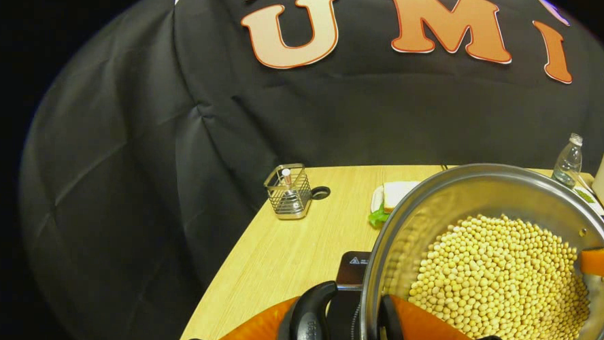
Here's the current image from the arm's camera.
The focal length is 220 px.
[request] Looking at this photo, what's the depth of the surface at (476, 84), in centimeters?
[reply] I'd estimate 34.0 centimeters.
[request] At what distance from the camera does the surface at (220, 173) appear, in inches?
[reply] Around 32.3 inches.
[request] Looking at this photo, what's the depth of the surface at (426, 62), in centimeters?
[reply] Roughly 36.8 centimeters.
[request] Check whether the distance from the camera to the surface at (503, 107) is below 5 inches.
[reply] no
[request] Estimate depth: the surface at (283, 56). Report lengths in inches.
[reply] 19.3 inches from the camera.
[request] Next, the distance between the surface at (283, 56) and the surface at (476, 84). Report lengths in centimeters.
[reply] Straight line: 47.6 centimeters.
